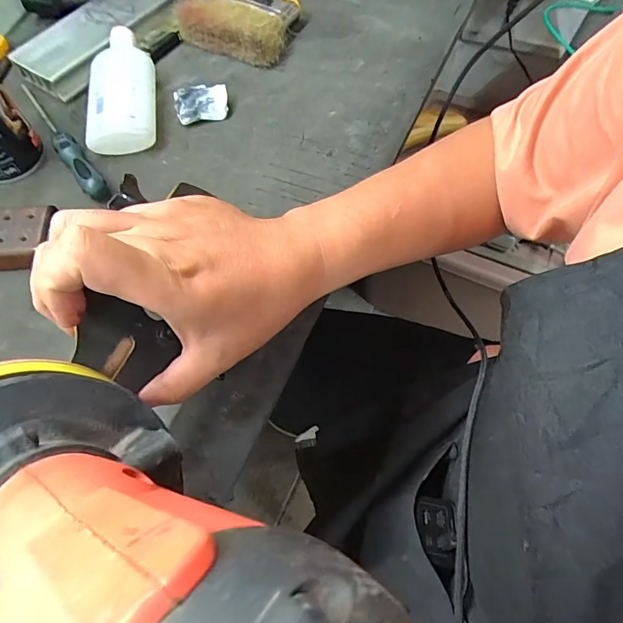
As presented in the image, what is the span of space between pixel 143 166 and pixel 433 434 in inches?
14.91

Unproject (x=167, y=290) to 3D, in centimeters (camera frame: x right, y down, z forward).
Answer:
(-7.3, -1.1, 21.5)

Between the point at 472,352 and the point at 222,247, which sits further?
the point at 472,352

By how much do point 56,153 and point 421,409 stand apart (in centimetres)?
44.3

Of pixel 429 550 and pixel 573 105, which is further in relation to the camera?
pixel 429 550

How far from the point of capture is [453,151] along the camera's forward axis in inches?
13.71

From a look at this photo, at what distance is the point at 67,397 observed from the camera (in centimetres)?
17.0

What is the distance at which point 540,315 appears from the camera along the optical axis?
221 mm

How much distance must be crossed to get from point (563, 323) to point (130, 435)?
0.210m

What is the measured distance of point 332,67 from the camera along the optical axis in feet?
1.491

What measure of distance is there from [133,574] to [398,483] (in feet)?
1.297

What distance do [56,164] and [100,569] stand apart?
43.8cm

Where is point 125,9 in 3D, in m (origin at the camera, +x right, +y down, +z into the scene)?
(-0.210, -0.342, 0.484)

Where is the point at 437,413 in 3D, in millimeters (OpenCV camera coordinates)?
(126, 102, 426)

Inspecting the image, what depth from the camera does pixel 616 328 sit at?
19.7 centimetres

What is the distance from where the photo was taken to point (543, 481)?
0.661 feet

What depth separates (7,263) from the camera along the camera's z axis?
1.142 ft

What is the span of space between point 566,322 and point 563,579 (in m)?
0.115

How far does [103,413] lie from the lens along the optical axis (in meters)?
0.178

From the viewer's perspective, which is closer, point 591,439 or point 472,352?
point 591,439

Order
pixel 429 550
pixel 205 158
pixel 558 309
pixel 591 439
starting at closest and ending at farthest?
pixel 591 439 → pixel 558 309 → pixel 429 550 → pixel 205 158

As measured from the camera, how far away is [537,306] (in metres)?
0.223

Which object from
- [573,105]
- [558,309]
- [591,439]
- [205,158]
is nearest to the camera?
[591,439]
